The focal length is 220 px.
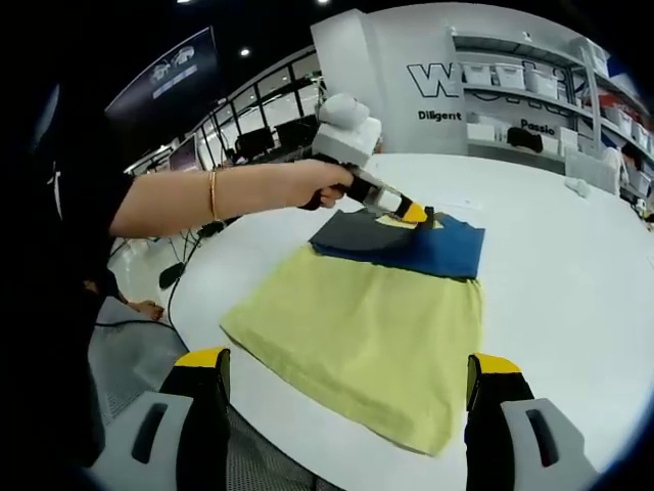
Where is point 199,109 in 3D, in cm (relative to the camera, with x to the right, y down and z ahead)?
(-356.3, -376.8, 367.4)

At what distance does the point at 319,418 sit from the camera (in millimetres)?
177

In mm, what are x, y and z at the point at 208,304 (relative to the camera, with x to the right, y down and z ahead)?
(-257, 92, 364)

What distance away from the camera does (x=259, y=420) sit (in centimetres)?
18.0

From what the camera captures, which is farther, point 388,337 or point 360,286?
point 360,286

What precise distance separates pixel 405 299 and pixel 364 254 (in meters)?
0.120

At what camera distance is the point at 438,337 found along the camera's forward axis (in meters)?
0.221

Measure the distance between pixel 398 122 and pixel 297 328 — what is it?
2.728 metres

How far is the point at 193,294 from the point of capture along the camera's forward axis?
40.2cm

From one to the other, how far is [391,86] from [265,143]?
6.149 ft

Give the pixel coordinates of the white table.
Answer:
[584, 297]

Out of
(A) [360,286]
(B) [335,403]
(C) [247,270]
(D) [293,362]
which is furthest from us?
(C) [247,270]

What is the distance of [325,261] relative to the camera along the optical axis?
0.387 m

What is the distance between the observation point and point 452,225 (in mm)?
387

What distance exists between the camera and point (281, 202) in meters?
0.223

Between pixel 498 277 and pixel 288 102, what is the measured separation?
4212mm

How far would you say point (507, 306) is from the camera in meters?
0.222

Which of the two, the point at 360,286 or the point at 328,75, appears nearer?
the point at 360,286
